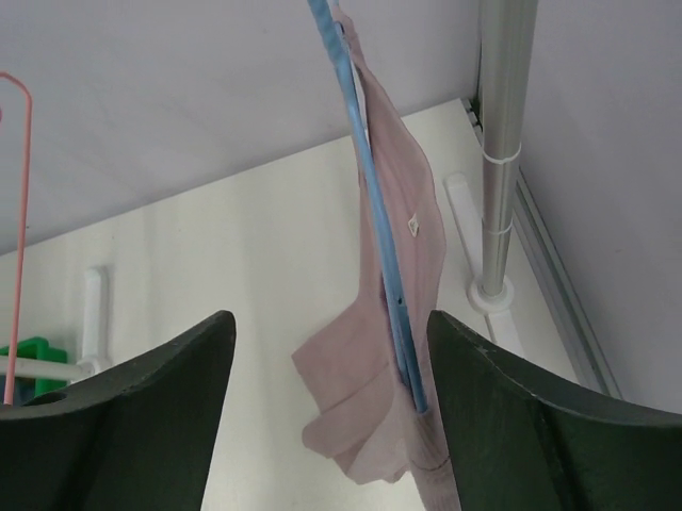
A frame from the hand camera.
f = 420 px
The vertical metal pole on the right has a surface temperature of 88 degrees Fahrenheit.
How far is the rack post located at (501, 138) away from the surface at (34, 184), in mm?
745 mm
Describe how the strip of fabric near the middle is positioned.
Hanging down, bottom bunched up
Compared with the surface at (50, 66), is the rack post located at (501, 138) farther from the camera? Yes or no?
No
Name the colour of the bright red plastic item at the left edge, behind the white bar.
Green
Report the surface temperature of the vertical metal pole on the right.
The pole's surface temperature is 88 degrees Fahrenheit.
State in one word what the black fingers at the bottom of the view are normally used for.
Gripping
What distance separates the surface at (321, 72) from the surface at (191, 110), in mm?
197 mm
